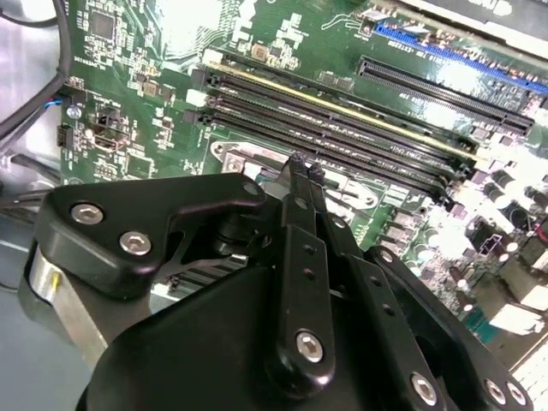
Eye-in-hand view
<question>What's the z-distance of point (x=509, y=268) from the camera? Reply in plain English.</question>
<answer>It's 20.6 cm away.</answer>
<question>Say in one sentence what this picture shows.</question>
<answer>A black robotic gripper is positioned over a green computer circuit board with long black slots and many small components.</answer>
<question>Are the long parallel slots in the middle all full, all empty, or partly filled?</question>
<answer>Partly filled</answer>
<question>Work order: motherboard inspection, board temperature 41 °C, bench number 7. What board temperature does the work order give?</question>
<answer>41 °C</answer>
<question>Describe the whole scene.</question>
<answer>A black multi-jointed gripper with silver screws fills the lower part of the view, in front of a green circuit board. The board has a row of long dark slots, a metal bracket partly hidden behind the gripper, and many small electronic parts. Dark cables run along the left side, and bright light washes out part of the board on the right.</answer>
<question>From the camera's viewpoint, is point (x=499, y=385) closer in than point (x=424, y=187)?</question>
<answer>yes</answer>
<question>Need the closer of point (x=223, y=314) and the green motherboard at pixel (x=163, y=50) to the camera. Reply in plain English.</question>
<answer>Point (x=223, y=314) is in front.</answer>
